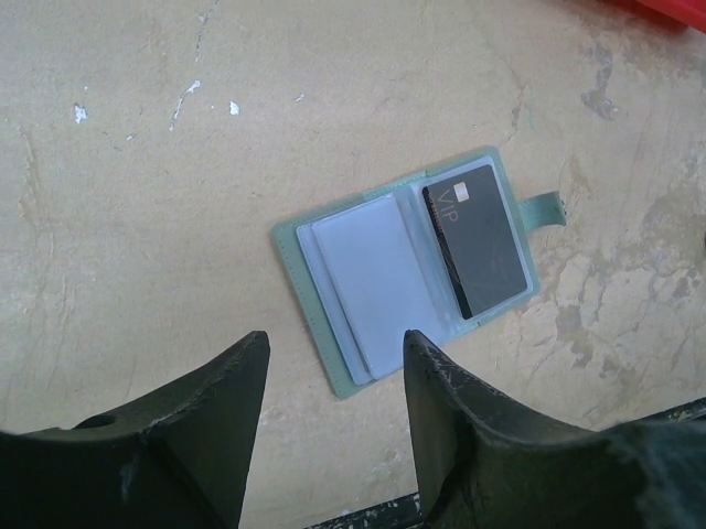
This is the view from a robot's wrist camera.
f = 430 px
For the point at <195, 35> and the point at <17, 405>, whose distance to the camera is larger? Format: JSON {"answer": "point at <195, 35>"}
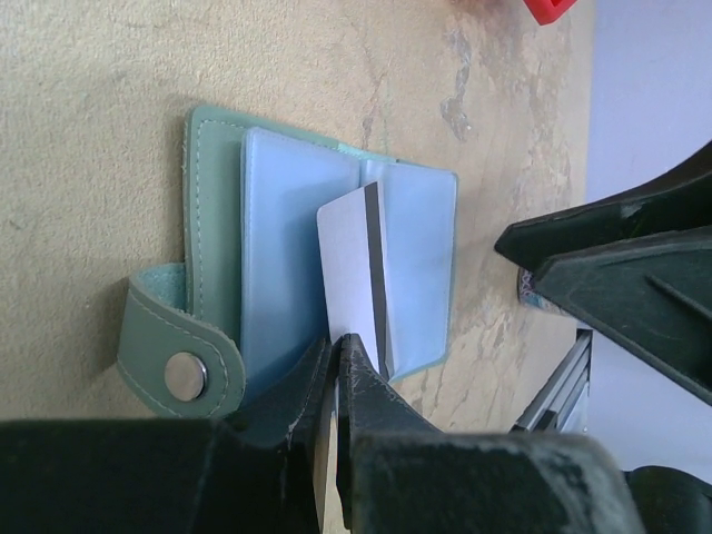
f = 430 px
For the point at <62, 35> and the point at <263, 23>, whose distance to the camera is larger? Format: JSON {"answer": "point at <263, 23>"}
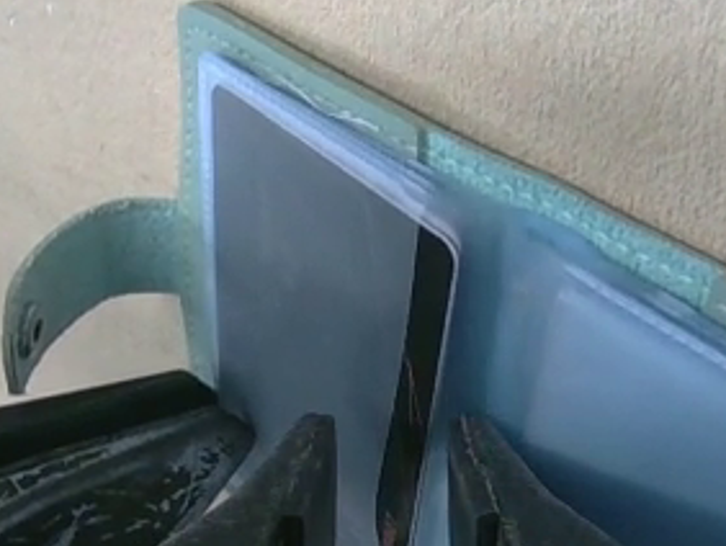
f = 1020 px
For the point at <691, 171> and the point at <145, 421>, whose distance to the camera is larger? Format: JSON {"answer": "point at <145, 421>"}
